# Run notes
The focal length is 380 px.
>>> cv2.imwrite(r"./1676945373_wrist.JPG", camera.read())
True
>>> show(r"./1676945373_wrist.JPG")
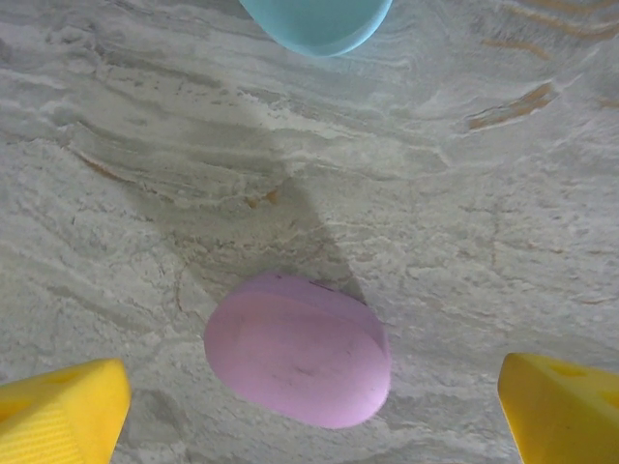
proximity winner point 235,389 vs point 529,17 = Point 529,17.
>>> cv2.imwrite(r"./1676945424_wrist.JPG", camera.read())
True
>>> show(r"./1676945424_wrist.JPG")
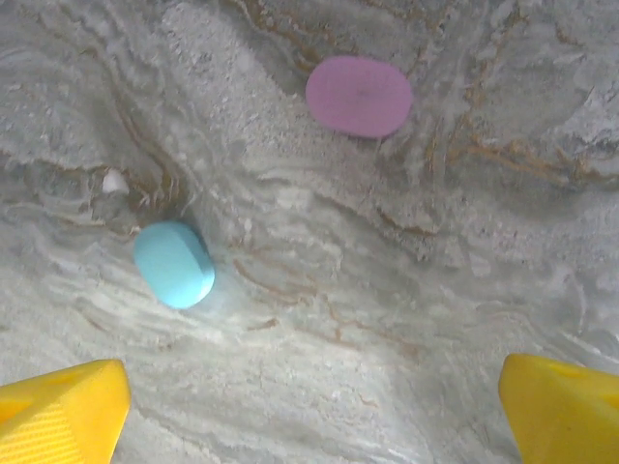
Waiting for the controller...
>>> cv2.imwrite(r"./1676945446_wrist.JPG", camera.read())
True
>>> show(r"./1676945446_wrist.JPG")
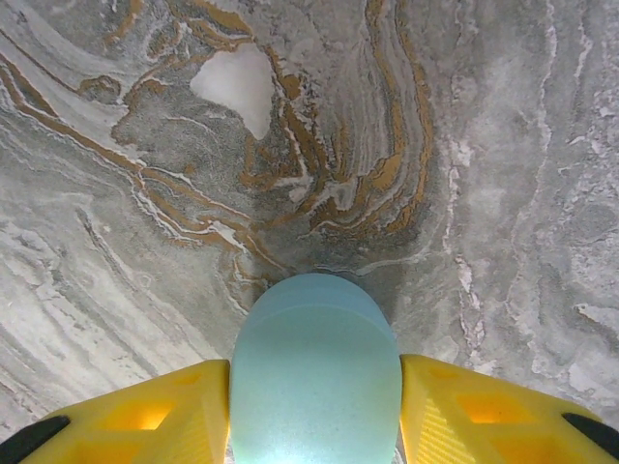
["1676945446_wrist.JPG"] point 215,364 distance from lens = 9 cm.
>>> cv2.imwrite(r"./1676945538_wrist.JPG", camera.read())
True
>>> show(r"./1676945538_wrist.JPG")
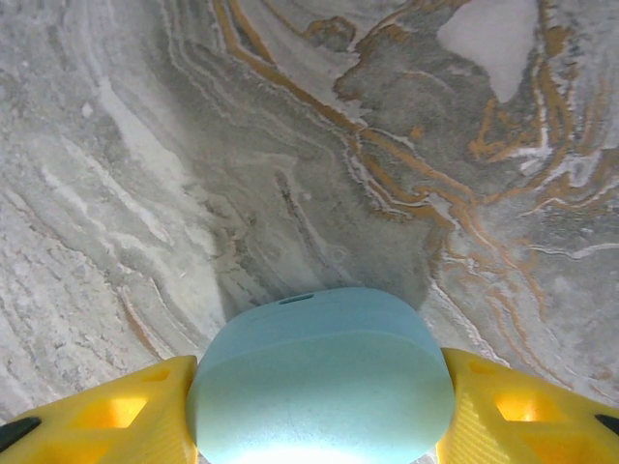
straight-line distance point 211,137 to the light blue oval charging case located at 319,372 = 6 cm.
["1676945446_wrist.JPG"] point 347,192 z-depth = 10 cm.
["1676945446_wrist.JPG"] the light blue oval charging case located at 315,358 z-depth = 8 cm.
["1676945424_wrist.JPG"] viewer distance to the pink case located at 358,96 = 21 cm.
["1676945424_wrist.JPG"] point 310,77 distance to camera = 21 cm.
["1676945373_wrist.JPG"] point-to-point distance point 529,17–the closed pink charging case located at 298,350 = 11 cm.
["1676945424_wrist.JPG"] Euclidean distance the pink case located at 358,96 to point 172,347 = 22 cm.
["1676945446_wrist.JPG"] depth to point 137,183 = 10 cm.
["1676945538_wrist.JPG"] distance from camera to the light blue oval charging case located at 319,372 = 7 cm.
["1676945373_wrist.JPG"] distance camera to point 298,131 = 12 cm.
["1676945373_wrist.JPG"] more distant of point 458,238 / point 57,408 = Point 458,238.
